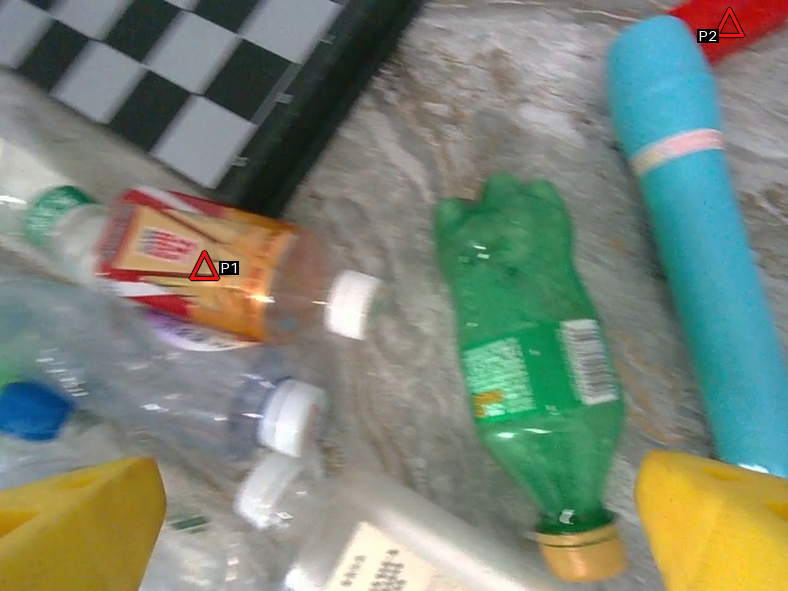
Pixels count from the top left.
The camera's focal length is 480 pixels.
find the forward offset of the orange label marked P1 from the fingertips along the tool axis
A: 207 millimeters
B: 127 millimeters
B
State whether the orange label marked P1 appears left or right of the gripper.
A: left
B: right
A
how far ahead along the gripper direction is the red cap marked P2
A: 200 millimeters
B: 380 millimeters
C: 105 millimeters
A
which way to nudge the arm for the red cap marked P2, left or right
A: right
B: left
A
